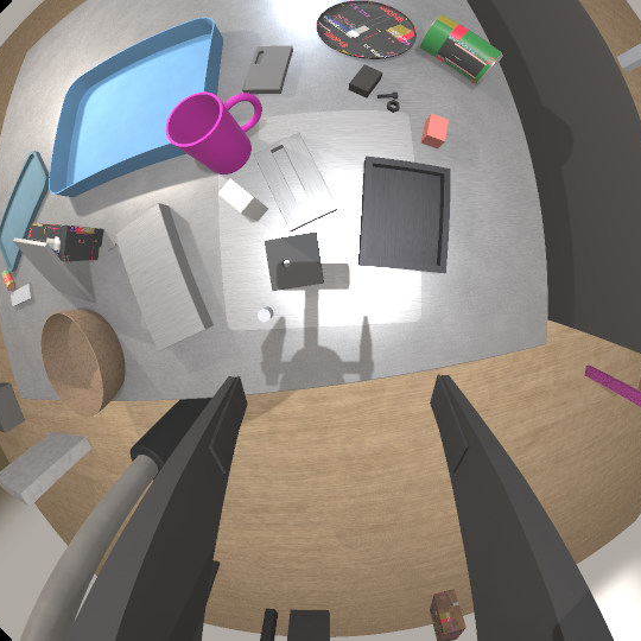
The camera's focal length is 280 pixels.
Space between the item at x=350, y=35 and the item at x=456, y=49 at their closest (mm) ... 8
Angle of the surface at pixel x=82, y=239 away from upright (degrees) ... 0
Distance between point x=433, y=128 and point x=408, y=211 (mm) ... 122
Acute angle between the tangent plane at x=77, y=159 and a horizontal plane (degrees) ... 0
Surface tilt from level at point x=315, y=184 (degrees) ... 0
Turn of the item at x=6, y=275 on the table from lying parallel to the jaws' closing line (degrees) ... 43
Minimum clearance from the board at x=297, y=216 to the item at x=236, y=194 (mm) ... 13
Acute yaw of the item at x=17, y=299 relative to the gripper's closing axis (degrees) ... 7
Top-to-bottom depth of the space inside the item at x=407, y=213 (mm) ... 14
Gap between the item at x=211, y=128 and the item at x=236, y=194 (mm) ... 37
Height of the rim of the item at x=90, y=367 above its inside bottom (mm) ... 67
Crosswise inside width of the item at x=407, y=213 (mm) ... 94
